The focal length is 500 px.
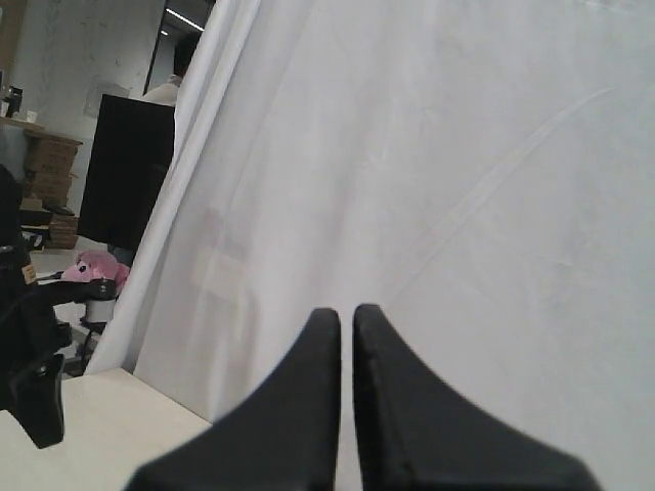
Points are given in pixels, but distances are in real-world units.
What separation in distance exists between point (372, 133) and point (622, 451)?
53.5 cm

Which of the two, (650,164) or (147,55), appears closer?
(650,164)

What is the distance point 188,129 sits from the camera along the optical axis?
0.809 metres

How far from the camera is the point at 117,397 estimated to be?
2.841 feet

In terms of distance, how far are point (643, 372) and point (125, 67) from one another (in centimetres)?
404.1

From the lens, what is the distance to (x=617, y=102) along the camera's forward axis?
67.4 cm

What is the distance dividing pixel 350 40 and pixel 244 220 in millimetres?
343

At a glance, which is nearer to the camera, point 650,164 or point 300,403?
point 300,403

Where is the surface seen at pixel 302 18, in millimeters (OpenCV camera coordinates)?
(-40, -347, 851)

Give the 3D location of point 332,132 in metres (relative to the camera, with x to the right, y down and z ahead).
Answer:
(0.009, -0.150, 0.812)

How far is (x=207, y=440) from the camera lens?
0.064m

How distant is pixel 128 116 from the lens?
3.650 feet

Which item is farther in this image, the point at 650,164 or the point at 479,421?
the point at 650,164

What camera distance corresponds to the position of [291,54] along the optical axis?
85.5cm

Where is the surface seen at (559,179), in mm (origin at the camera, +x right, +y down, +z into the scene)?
(314, -62, 684)

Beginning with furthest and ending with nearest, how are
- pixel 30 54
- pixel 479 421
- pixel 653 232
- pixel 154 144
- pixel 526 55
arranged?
pixel 30 54 > pixel 154 144 > pixel 526 55 > pixel 653 232 > pixel 479 421

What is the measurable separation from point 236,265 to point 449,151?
0.389 m

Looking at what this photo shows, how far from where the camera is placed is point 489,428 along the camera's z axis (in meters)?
0.066

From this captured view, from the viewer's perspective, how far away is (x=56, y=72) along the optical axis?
3656 mm

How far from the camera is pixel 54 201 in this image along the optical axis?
11.848 feet

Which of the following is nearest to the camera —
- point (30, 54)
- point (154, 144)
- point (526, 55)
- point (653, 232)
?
point (653, 232)

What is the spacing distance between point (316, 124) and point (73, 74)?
3547mm

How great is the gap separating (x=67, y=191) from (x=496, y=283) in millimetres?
3634
